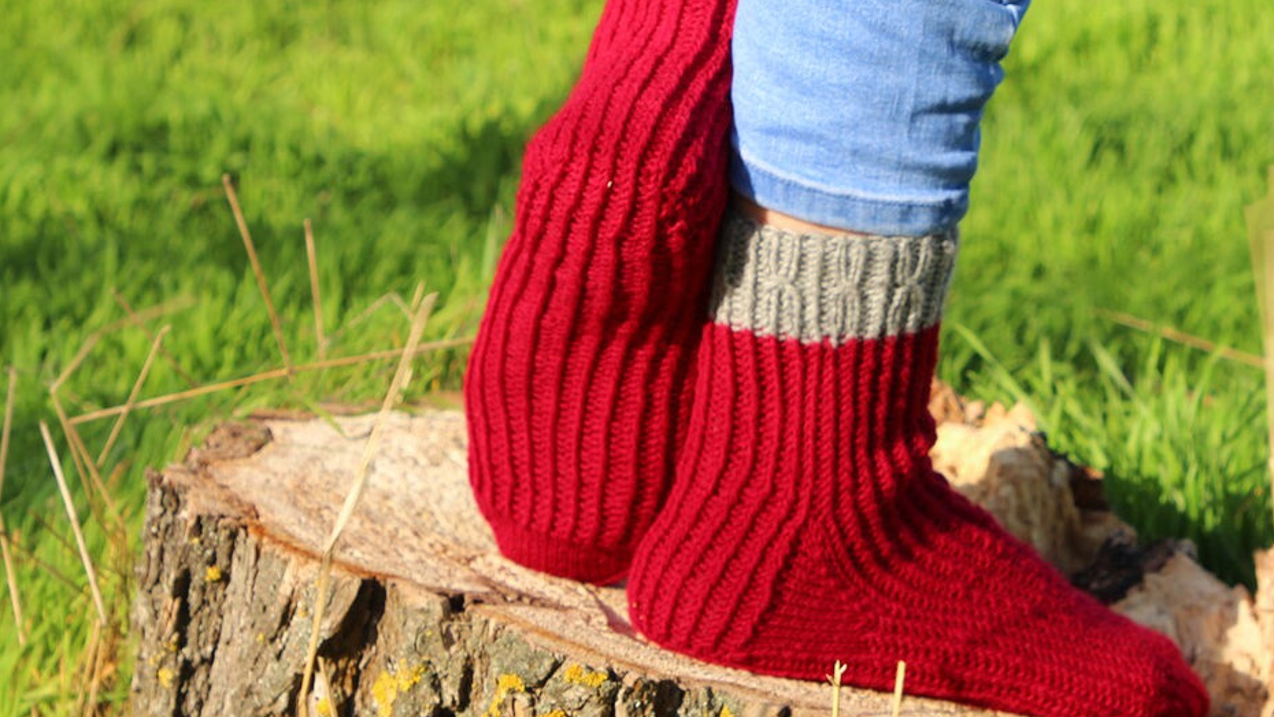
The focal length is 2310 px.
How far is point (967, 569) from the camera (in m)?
1.01
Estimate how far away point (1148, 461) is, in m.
1.28
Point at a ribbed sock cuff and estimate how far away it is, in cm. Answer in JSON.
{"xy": [829, 281], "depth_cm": 93.2}
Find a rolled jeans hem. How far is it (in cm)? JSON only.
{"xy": [847, 204], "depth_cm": 91.2}
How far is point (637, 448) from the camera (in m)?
1.00
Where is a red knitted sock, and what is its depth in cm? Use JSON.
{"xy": [614, 241], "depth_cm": 93.7}
